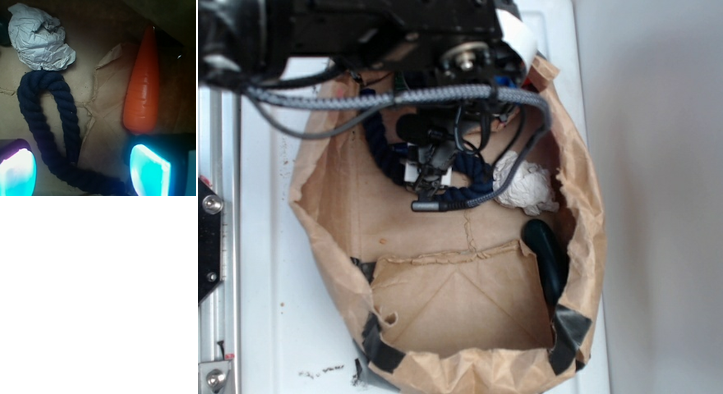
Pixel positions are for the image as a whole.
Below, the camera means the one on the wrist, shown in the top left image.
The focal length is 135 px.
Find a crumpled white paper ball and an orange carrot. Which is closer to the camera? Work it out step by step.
Crumpled white paper ball: at (39, 38), depth ≈ 9.2 cm
Orange carrot: at (142, 88), depth ≈ 12.1 cm
Comparison: 9.2 < 12.1
Closer to the camera: crumpled white paper ball
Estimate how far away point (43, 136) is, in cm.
13.2
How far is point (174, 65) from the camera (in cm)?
13.6
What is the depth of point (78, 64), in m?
0.134
